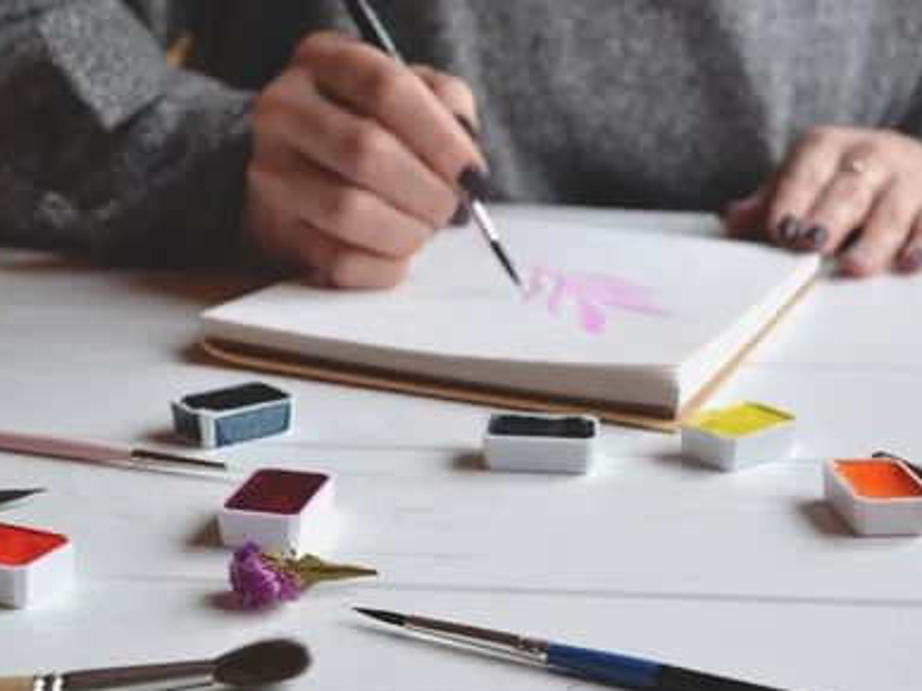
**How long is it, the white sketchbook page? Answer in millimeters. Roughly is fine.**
That's around 159 millimeters.

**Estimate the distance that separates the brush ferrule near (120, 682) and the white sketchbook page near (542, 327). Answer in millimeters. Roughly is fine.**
184 millimeters

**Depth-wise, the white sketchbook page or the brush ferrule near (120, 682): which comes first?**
That's the brush ferrule.

